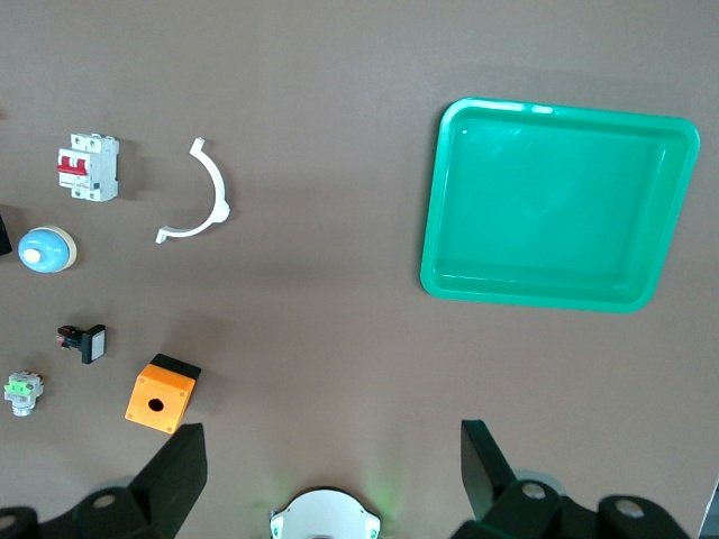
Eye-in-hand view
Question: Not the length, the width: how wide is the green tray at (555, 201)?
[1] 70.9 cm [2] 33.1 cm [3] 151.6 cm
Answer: 2

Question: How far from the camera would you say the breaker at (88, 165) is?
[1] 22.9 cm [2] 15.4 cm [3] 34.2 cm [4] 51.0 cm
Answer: 4

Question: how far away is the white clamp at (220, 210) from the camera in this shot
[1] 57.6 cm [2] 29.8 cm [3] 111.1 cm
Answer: 1

